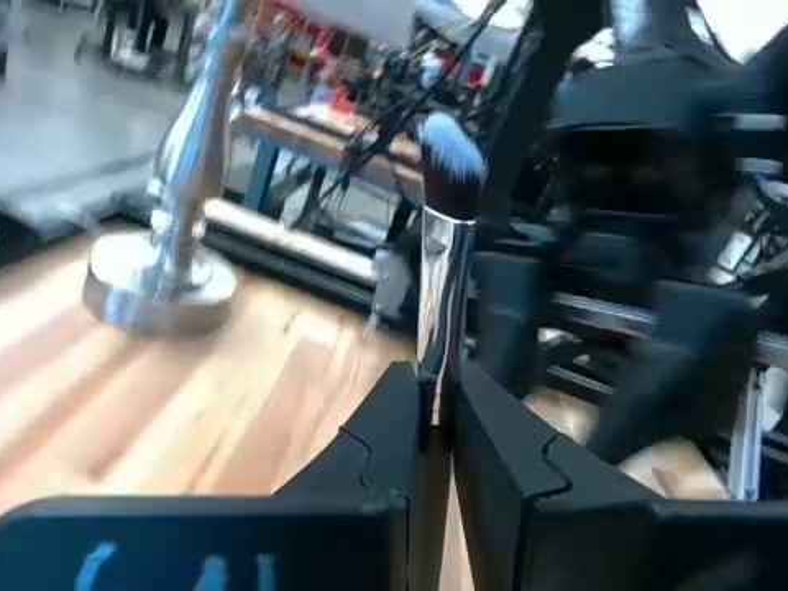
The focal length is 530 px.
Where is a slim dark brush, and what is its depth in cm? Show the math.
Position in the image: (452, 158)
Opposite edges: (447, 116), (459, 220)
Size in the image = √((459 − 447)² + (220 − 116)²) = 105 px
Physical size ≈ 1.7 cm
Distance = focal length × physical size ÷ size in the image = 530 × 1.7 ÷ 105 = 8.6 cm
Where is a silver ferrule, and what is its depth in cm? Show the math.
Position in the image: (448, 235)
Opposite edges: (440, 406), (449, 217)
Size in the image = √((449 − 440)² + (406 − 217)²) = 189 px
Physical size ≈ 3.3 cm
Distance = focal length × physical size ÷ size in the image = 530 × 3.3 ÷ 189 = 9.3 cm
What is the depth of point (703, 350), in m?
0.169
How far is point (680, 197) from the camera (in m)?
0.192
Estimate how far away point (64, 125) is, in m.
3.288
